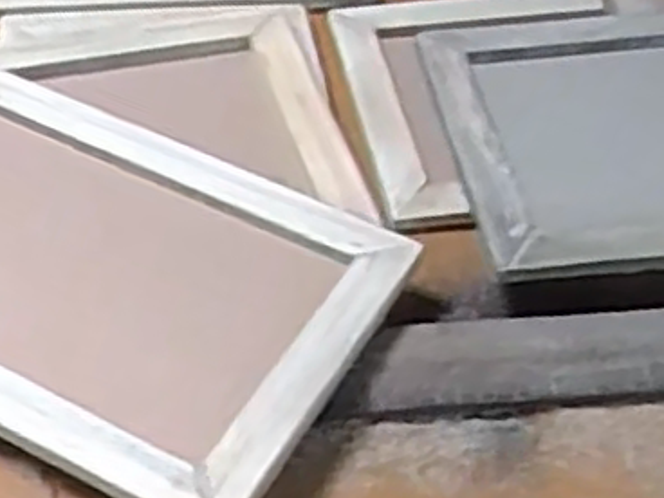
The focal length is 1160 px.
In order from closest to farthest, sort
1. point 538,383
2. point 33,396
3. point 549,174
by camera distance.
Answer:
point 33,396
point 538,383
point 549,174

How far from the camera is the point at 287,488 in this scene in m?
0.537

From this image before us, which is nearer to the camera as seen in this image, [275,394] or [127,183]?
[275,394]

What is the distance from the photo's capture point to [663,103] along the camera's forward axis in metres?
0.704

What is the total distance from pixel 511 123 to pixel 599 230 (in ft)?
0.313

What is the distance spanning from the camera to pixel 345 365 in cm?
55.7

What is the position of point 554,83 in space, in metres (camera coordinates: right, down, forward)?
(0.137, -0.101, 0.721)

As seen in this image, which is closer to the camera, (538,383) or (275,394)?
(275,394)

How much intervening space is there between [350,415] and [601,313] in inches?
5.86

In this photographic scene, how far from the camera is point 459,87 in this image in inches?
27.67

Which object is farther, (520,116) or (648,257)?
(520,116)

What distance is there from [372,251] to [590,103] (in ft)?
0.627

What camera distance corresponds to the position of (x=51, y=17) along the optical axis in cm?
75.1

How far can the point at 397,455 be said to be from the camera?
560mm

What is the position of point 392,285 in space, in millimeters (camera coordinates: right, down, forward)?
(30, 19, 582)

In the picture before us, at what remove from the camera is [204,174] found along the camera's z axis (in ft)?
2.081

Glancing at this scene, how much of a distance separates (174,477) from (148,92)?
0.297m

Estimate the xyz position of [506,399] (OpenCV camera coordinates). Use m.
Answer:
(0.087, 0.075, 0.581)

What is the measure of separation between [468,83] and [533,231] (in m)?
0.131

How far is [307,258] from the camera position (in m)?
0.605

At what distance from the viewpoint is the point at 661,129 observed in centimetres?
68.3

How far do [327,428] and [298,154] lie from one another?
178 millimetres

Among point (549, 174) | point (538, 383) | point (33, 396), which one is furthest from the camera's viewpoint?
point (549, 174)
